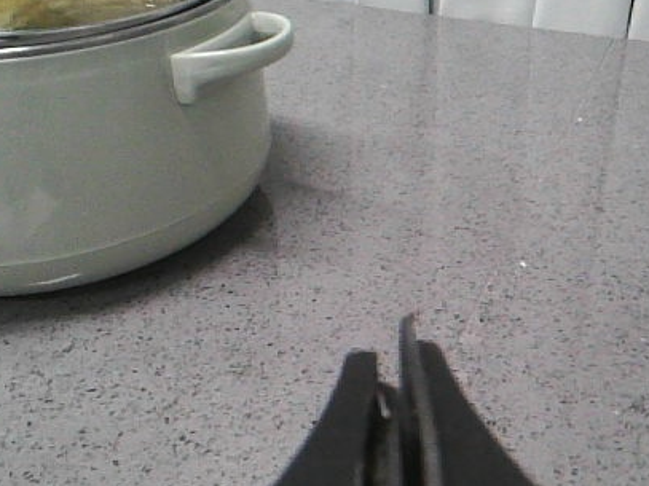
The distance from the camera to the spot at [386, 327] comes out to 38.4 cm.
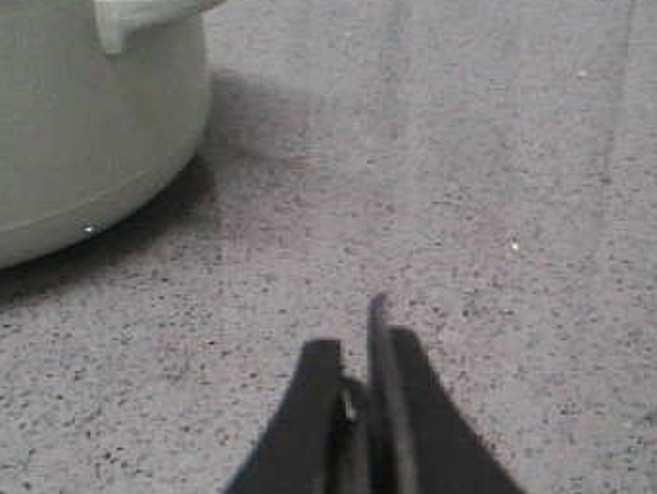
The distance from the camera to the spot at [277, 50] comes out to 61.4 cm.
